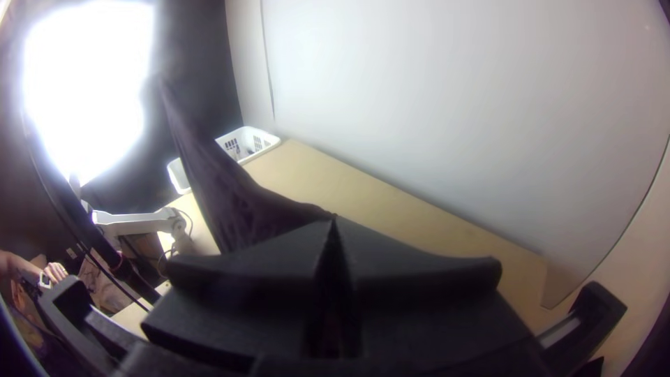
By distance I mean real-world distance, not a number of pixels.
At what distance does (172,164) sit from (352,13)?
3.792 feet

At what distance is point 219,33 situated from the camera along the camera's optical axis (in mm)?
1514

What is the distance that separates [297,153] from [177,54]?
1.264 metres

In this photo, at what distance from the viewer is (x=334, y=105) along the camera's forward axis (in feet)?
3.400

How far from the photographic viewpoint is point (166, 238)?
64.1 centimetres

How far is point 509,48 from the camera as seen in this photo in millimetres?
460

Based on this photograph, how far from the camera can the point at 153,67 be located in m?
1.245

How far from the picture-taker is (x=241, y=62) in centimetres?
155.9

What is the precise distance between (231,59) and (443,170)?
1721mm

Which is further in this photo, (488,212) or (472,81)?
(488,212)

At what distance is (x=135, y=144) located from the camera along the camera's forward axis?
1315mm

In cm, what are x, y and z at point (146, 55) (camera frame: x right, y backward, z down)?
(-133.4, -117.1, -73.8)

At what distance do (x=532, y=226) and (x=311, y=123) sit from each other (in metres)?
1.092

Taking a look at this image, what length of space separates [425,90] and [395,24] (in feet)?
0.781

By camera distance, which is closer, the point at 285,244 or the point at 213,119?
the point at 285,244

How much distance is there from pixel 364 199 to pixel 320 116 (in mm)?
512

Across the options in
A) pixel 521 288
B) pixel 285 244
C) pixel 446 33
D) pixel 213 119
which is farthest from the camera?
pixel 213 119

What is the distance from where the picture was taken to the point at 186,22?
1.294 m

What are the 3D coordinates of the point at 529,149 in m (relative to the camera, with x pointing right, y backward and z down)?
(0.562, -0.528, -0.030)

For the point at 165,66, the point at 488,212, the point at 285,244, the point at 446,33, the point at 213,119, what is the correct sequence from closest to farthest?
1. the point at 285,244
2. the point at 446,33
3. the point at 488,212
4. the point at 165,66
5. the point at 213,119

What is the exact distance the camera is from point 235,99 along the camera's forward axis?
1.834 m

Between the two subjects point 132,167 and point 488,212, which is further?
point 132,167

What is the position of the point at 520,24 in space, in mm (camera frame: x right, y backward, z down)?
(481, -404, -351)
